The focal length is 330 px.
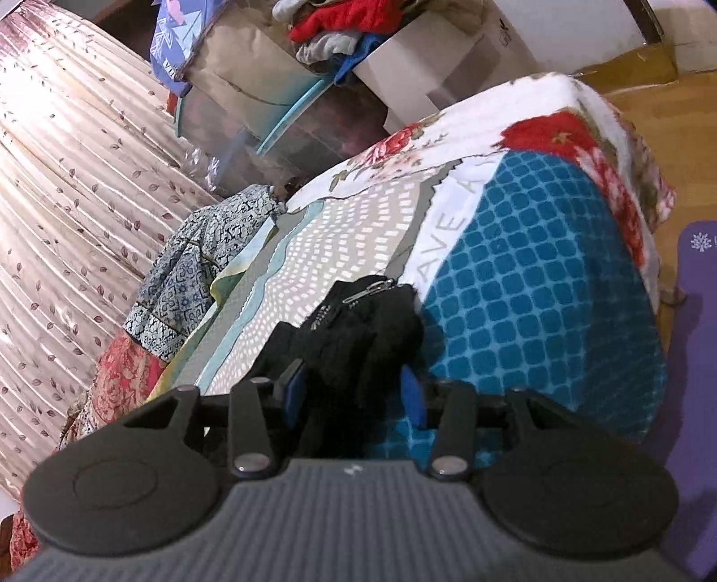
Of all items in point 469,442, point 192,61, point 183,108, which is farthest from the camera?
point 183,108

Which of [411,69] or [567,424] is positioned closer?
[567,424]

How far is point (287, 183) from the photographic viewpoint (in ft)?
2.911

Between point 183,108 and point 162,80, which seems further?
point 183,108

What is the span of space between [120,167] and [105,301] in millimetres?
617

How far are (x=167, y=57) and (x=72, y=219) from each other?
0.957m

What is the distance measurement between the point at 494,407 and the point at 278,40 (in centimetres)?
68.4

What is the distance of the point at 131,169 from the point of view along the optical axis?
1.232 meters

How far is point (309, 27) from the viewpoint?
43.9 cm

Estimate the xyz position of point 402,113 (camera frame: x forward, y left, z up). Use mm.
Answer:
(523, -91, 302)

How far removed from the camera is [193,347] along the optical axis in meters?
0.654

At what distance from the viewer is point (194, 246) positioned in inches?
33.09

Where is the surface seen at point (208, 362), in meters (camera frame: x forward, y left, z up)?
(0.501, 0.230, -0.122)

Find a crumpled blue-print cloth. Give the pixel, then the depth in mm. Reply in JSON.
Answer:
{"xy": [202, 264], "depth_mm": 829}

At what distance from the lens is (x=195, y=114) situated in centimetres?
103.4

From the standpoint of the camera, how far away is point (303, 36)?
46.3 centimetres

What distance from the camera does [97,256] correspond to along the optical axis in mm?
1185

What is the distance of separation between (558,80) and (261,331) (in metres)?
0.390
